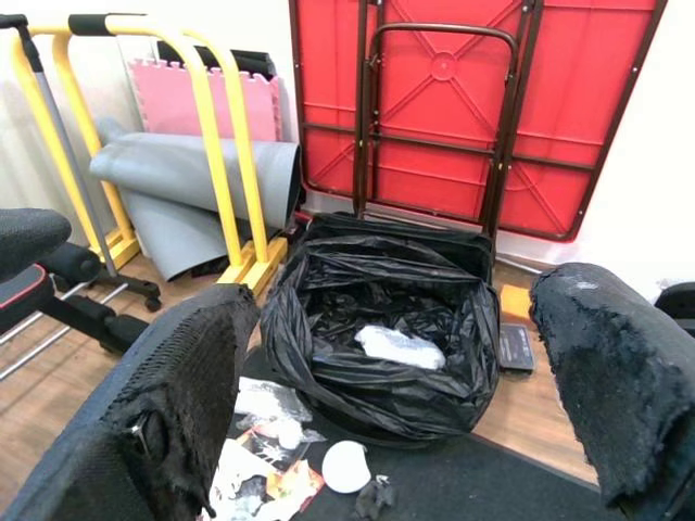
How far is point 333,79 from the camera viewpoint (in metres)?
1.223

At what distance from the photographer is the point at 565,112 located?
1041 millimetres

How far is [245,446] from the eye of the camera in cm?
92.2

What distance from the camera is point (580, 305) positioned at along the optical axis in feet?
0.264

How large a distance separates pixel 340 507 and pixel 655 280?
1.022m

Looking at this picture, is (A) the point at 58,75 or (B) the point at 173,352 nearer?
(B) the point at 173,352

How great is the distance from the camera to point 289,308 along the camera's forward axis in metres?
0.944

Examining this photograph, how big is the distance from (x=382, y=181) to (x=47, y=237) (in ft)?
3.941

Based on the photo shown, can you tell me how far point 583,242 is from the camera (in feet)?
4.008

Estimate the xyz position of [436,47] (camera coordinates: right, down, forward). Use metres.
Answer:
(0.215, -0.504, 1.068)

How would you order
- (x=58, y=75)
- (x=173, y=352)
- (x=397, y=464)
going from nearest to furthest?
(x=173, y=352), (x=397, y=464), (x=58, y=75)

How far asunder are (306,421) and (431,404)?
29.3 cm

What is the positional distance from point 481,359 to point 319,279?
39.6 cm

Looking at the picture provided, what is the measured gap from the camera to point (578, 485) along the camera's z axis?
881 mm

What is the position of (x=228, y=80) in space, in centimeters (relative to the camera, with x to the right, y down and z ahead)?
(-28.9, -42.1, 106.7)

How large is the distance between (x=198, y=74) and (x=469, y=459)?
3.483 ft

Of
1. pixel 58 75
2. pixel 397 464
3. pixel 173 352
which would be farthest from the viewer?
pixel 58 75

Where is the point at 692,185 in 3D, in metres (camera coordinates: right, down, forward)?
(0.823, -0.165, 1.046)

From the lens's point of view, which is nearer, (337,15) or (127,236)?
(337,15)

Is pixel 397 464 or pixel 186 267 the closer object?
pixel 397 464

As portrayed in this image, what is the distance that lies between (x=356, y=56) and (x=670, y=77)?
72.1cm

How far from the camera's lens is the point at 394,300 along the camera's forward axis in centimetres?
110.7

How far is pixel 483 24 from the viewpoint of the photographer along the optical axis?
100.0cm
